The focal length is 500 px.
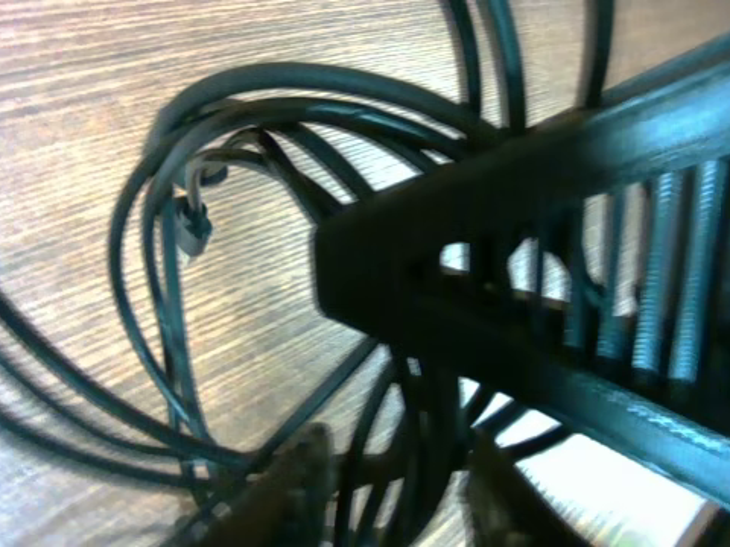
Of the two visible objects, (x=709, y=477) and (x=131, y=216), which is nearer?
(x=709, y=477)

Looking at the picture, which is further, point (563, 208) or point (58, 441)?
point (58, 441)

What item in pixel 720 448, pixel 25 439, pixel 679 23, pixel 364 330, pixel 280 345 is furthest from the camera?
pixel 679 23

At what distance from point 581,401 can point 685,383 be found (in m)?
0.01

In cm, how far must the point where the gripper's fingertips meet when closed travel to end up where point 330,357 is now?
14.2

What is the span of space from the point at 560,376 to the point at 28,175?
189 millimetres

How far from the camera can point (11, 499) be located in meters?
0.18

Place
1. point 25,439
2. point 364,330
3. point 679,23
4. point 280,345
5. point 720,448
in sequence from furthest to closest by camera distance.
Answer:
point 679,23
point 280,345
point 25,439
point 364,330
point 720,448

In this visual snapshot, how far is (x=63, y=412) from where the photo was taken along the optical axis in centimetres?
18.4

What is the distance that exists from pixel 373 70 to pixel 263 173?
8.0 cm

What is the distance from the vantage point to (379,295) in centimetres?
7.6

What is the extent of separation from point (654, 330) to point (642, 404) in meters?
0.01

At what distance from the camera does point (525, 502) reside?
63 millimetres

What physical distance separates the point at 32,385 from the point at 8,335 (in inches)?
0.75

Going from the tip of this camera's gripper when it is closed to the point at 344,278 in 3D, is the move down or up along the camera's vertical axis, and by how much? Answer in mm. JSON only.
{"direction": "up", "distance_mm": 33}

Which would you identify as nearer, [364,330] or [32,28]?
[364,330]

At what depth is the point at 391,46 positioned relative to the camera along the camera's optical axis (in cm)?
25.0

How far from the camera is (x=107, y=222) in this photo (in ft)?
0.63

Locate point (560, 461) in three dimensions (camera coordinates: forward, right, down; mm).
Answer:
(314, 129, 124)

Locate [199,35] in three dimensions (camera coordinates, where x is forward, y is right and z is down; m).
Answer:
(0.206, -0.067, -0.097)

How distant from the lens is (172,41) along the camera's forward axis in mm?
201

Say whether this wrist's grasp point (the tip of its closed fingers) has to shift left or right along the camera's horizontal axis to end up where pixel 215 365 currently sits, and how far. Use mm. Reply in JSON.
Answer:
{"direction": "left", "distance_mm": 68}

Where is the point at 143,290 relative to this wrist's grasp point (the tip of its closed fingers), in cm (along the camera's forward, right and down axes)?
(10.1, -9.1, -2.7)

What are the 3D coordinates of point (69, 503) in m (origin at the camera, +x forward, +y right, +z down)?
(0.185, -0.106, 0.083)

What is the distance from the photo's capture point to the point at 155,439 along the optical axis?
198mm

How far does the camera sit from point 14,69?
0.18 m

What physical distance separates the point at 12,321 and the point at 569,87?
323mm
